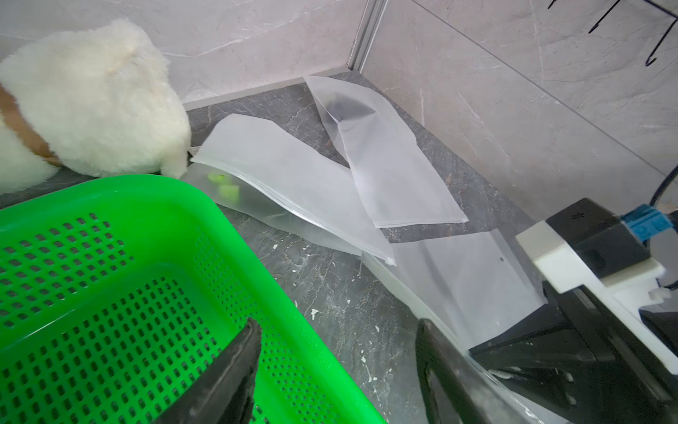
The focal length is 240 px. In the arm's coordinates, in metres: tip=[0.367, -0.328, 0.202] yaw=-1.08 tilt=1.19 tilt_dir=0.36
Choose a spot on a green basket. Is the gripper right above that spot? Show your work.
Green basket: at (135, 281)
Where the gripper would land: (292, 373)
Offset right in the image ≈ -0.155 m
Offset up in the image ≈ 0.073 m
Image right, in the arm's axes = (cos(yaw), sin(yaw)) = (cos(-1.08), sin(-1.08)) = (0.471, -0.882)
Image up, in the arm's axes = (-sin(yaw), cos(yaw)) = (0.882, 0.471)
Move = offset right × image right + offset up × image up = -0.155 × (0.471, -0.882) + 0.073 × (0.882, 0.471) = (-0.009, 0.171) m
Goal = tip + move = (0.367, -0.328) + (-0.009, 0.171) = (0.358, -0.157) m
Length of the move = √((-0.009)² + 0.171²) = 0.171 m
Lined up (within 0.02 m)? 0.171 ≥ 0.02, so no
